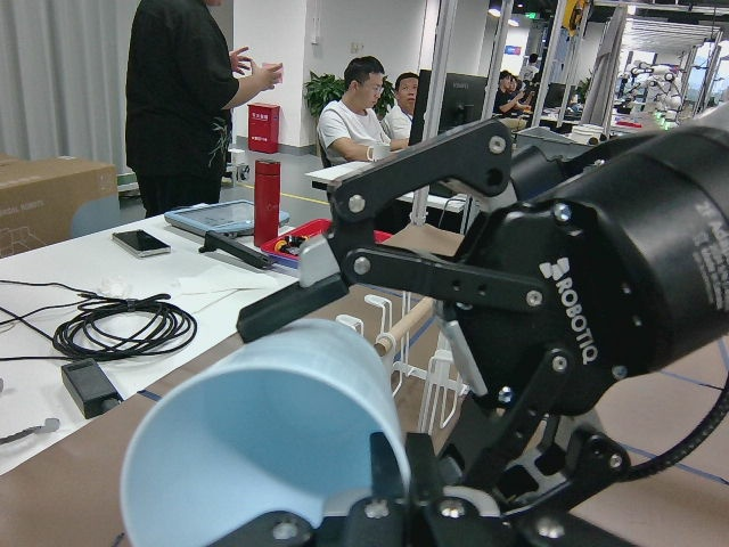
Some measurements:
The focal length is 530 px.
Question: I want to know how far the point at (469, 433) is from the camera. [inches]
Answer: 8

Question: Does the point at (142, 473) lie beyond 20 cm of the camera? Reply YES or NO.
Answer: NO

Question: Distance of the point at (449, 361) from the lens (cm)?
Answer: 50

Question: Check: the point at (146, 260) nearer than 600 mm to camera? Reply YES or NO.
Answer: NO

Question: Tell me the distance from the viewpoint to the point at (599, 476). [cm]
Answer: 20

